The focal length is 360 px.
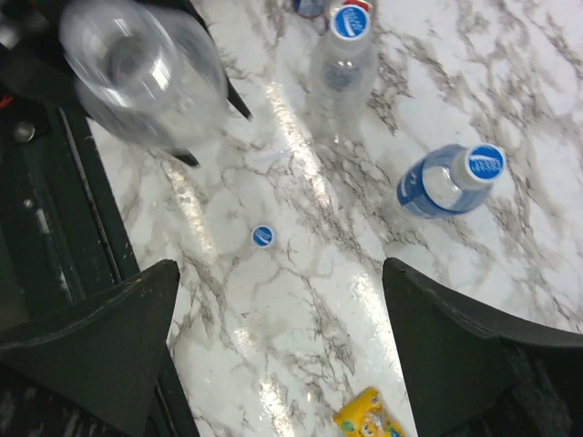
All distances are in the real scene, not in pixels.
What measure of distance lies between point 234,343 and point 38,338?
40.1cm

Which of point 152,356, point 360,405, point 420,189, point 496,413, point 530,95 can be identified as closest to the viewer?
point 496,413

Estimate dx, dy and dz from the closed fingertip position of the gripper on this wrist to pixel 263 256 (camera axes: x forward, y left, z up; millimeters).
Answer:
(311, 33, -26)

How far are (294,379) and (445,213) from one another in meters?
0.277

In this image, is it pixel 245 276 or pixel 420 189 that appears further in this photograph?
pixel 245 276

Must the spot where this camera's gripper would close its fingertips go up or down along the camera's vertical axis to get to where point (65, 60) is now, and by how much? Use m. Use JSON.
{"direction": "up", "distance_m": 0.102}

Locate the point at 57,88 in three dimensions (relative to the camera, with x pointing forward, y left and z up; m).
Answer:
(0.182, 0.122, 0.068)

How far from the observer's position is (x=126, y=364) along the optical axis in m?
0.102

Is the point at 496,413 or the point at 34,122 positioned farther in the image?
the point at 34,122

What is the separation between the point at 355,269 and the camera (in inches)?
17.76

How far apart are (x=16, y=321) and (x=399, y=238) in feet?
1.689

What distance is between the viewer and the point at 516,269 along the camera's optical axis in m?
0.439

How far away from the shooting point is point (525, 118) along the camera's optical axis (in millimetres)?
457

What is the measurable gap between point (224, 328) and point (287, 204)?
0.582 feet

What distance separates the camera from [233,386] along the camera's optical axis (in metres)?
0.446

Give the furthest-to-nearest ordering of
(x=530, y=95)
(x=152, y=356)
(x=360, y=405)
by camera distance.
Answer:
(x=530, y=95) > (x=360, y=405) > (x=152, y=356)

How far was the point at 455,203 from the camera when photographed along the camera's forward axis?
0.940ft

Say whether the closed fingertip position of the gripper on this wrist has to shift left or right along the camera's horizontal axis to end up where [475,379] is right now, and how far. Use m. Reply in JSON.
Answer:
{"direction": "right", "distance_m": 0.044}

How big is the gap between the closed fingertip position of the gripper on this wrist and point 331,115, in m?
0.250

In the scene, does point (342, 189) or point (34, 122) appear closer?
point (342, 189)

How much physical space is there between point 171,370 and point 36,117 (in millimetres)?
396

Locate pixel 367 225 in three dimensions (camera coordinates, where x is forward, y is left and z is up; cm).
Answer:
(45.6, -9.4, -0.6)

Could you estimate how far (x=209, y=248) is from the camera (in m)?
0.466

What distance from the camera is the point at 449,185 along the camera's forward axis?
0.911 ft

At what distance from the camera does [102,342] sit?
0.293 feet

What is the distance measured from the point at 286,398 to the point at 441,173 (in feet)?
1.075

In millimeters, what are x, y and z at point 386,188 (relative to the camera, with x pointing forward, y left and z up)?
(459, -119, 40)
